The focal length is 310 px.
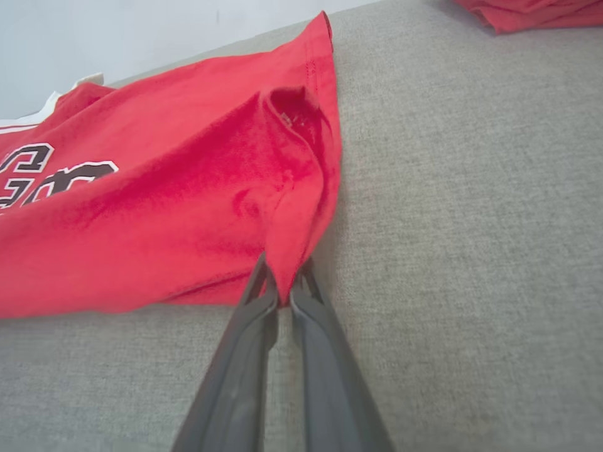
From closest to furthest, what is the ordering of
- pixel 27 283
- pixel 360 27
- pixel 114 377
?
1. pixel 114 377
2. pixel 27 283
3. pixel 360 27

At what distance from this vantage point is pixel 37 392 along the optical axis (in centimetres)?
12.8

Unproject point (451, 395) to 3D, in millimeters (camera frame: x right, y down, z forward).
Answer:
(48, 54, 94)

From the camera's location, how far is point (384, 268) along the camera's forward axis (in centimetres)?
12.4

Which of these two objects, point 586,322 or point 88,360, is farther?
point 88,360

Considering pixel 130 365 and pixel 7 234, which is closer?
pixel 130 365

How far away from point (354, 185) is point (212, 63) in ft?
0.58

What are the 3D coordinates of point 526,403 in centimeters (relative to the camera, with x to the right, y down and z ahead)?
(6.8, 5.4, 8.8)

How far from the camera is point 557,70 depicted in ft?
0.57

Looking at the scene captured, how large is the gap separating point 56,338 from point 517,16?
1.071 ft

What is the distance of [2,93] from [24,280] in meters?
0.70

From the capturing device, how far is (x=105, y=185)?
6.24 inches

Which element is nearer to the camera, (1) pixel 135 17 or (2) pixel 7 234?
(2) pixel 7 234

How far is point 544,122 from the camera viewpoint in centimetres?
15.2

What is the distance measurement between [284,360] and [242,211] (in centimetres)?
6.9

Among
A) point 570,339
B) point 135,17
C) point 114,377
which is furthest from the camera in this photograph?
point 135,17

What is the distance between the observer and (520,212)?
0.12 meters

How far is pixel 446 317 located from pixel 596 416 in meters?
0.05

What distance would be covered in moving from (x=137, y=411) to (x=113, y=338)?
37 mm

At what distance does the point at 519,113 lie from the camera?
159mm

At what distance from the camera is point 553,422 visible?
84 mm

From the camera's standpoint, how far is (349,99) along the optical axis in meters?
0.20

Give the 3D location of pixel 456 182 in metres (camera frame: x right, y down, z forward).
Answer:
(0.070, -0.019, 0.141)
